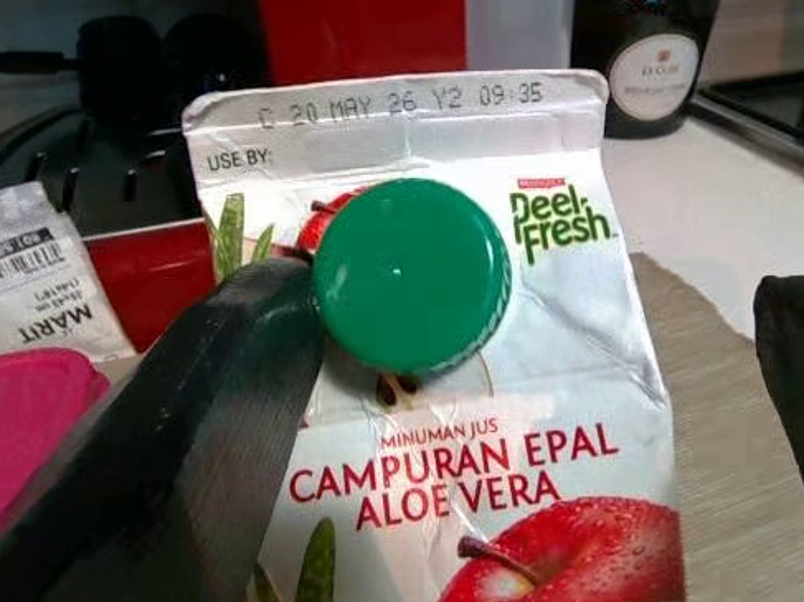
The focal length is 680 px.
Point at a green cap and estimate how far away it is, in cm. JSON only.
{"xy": [410, 264], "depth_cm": 9.2}
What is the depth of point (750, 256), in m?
0.305
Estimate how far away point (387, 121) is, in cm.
11.2
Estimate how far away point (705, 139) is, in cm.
43.0
